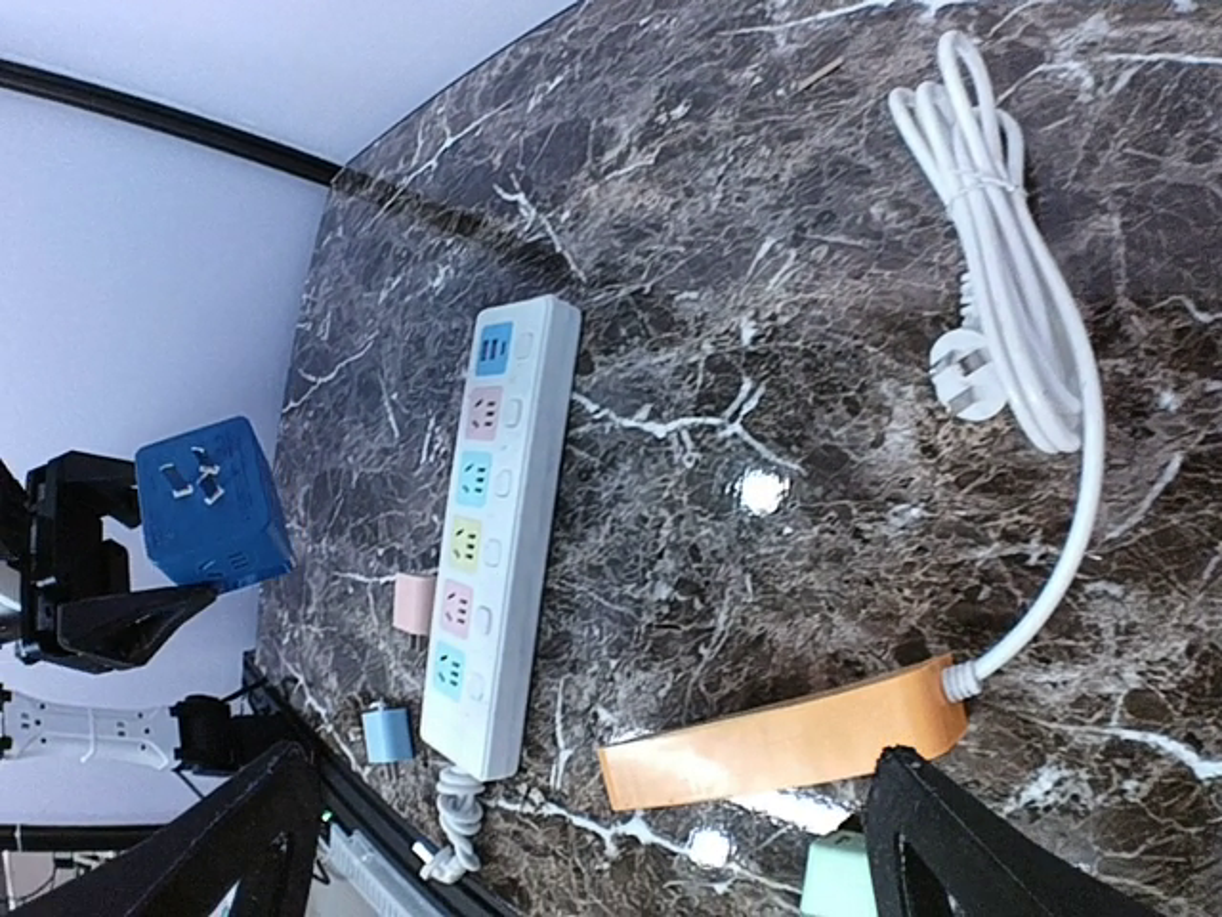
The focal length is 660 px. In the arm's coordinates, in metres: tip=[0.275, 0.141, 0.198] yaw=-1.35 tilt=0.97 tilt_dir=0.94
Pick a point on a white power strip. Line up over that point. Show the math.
White power strip: pixel (524, 348)
Where the gripper would land: (893, 682)
Gap right in the image ≈ -0.214 m
Gap up in the image ≈ 0.182 m
Image right, in the arm's axes = (cos(yaw), sin(yaw)) = (cos(-1.35), sin(-1.35)) = (0.219, -0.976)
Image up, in the arm's axes = (-sin(yaw), cos(yaw)) = (0.976, 0.219)
Move = gap right * image right + gap up * image up = -0.214 * (0.219, -0.976) + 0.182 * (0.976, 0.219) = (0.131, 0.249) m
Goal = tip + move = (0.275, 0.141) + (0.131, 0.249) = (0.406, 0.390) m
Length of the move = sqrt(0.131^2 + 0.249^2) = 0.281 m
Already lined up (within 0.02 m)? 0.281 >= 0.02, so no
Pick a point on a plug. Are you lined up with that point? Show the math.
Plug: pixel (969, 390)
Where the gripper would land: (893, 682)
Gap right in the image ≈ 0.030 m
Gap up in the image ≈ 0.100 m
Image right, in the arm's axes = (cos(yaw), sin(yaw)) = (cos(-1.35), sin(-1.35)) = (0.219, -0.976)
Image up, in the arm's axes = (-sin(yaw), cos(yaw)) = (0.976, 0.219)
Move = gap right * image right + gap up * image up = 0.030 * (0.219, -0.976) + 0.100 * (0.976, 0.219) = (0.104, -0.007) m
Goal = tip + move = (0.275, 0.141) + (0.104, -0.007) = (0.379, 0.134) m
Length of the move = sqrt(0.104^2 + (-0.007)^2) = 0.104 m
Lined up (within 0.02 m)? 0.104 >= 0.02, so no
